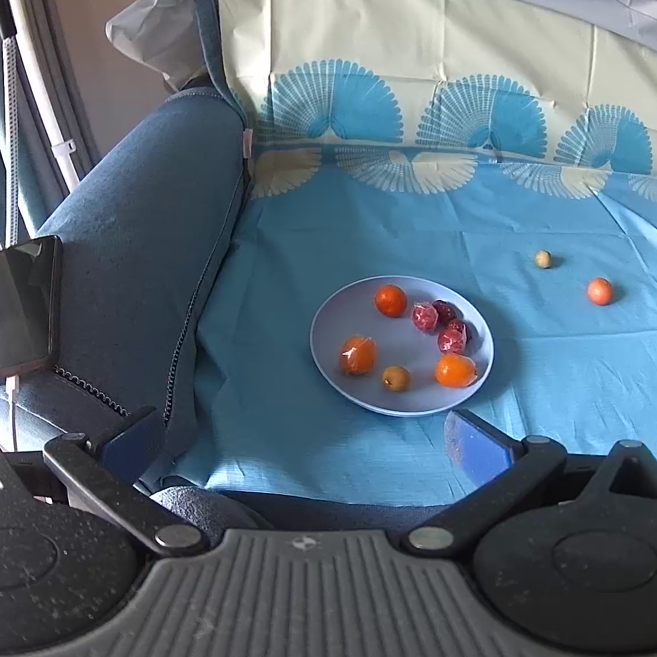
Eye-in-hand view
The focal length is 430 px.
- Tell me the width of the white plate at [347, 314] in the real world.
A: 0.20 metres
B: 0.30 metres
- A
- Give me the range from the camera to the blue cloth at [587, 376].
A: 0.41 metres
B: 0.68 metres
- A
